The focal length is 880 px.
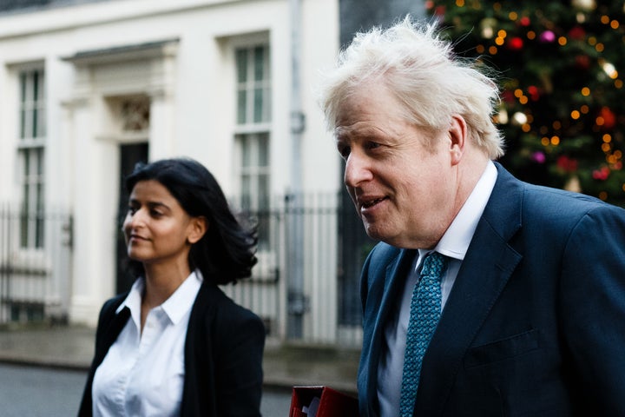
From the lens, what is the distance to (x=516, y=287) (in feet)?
6.17

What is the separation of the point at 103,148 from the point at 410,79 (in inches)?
486

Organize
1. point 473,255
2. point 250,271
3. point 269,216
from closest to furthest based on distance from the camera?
point 473,255
point 250,271
point 269,216

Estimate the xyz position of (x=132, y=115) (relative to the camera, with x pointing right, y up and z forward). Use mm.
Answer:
(-2809, 1442, 13789)

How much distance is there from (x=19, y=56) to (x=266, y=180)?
5.19 m

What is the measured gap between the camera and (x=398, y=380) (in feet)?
6.91

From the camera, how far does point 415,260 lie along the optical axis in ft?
7.36

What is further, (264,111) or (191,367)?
(264,111)

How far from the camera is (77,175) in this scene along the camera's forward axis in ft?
45.3

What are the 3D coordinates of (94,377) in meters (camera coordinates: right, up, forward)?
(-0.81, -0.63, 3.30)

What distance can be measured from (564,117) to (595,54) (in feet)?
2.28

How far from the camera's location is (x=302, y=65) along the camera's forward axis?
1174cm

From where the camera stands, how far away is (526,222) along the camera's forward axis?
6.35 feet

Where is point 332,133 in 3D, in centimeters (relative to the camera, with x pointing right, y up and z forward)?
(5, 18, 213)

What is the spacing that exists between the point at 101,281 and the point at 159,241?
1054 cm

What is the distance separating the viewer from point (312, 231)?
37.4ft

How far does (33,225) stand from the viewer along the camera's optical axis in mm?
14656

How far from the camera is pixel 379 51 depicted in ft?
6.66

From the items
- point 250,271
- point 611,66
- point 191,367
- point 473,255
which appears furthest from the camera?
point 611,66

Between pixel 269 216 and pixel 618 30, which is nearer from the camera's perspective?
pixel 618 30

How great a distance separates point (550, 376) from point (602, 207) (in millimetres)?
371

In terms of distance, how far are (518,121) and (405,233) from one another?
6.79 meters
